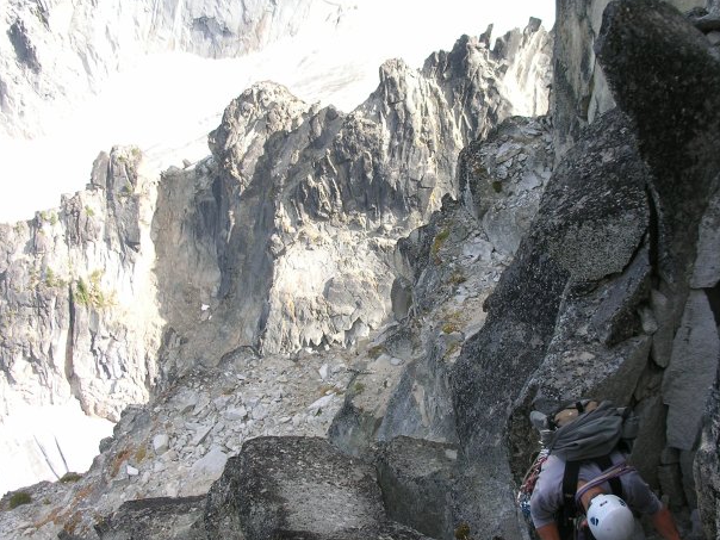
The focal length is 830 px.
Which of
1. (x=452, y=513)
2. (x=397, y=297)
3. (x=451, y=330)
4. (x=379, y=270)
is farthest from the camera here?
(x=379, y=270)

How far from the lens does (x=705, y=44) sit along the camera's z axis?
797 centimetres

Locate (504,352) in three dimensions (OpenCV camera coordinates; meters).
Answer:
(1.98, 1.12, 11.23)

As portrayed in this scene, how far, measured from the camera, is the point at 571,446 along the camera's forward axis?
6.29 m

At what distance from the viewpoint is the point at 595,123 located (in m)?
10.1

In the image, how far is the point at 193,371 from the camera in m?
25.6

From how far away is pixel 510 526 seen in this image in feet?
34.3

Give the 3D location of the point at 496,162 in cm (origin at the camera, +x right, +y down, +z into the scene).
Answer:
(342, -268, 2061)

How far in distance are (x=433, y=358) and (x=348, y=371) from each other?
22.5ft

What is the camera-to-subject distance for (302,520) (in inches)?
435

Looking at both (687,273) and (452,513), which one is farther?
(452,513)

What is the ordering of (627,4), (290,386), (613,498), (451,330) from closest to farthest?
(613,498) < (627,4) < (451,330) < (290,386)

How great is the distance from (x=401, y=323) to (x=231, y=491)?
1151 centimetres

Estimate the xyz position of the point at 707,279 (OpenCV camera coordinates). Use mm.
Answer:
(3352, 92, 7893)

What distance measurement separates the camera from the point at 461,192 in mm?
21982

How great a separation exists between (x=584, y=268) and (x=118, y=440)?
63.0 feet

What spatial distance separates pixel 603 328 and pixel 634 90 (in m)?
2.40

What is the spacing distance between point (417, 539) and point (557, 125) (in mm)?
10565

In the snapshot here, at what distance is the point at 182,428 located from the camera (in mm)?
23276

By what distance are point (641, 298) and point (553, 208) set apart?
2.03 metres

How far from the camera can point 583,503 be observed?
243 inches

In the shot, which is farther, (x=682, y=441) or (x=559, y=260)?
(x=559, y=260)

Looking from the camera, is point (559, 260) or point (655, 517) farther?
point (559, 260)
